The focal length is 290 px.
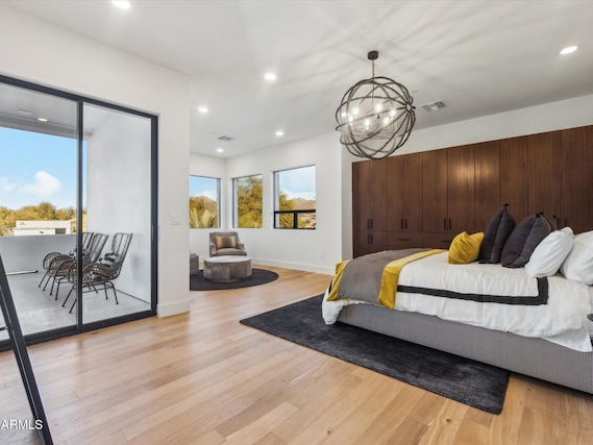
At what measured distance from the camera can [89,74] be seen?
2.89m

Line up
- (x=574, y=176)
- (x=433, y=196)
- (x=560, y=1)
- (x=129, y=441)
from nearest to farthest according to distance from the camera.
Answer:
(x=129, y=441) < (x=560, y=1) < (x=574, y=176) < (x=433, y=196)

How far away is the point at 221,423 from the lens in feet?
5.27

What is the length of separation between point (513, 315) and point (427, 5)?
249cm

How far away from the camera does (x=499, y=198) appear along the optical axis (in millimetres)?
4227

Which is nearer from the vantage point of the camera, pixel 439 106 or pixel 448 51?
pixel 448 51

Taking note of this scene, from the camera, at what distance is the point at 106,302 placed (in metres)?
3.66

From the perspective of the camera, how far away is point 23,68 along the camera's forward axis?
99.8 inches

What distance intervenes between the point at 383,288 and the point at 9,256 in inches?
144

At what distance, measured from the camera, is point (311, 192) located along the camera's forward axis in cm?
639

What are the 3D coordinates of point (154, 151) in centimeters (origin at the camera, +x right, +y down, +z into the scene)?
(-166, -83, 344)

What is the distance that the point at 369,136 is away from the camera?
2968mm

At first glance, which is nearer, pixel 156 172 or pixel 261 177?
pixel 156 172

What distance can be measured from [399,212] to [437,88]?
2.08m

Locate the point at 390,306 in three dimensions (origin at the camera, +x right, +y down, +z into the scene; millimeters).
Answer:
(824, 739, 2525)

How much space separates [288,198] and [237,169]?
192 centimetres

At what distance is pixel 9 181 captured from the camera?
2.97m

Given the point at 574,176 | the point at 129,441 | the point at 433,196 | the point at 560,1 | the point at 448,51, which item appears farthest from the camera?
the point at 433,196

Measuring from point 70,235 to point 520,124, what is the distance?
6.24 metres

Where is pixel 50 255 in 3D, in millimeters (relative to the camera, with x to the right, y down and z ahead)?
(-2724, 370, 3262)

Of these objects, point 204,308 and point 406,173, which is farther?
point 406,173

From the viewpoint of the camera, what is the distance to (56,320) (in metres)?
3.02

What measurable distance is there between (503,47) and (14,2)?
443 centimetres
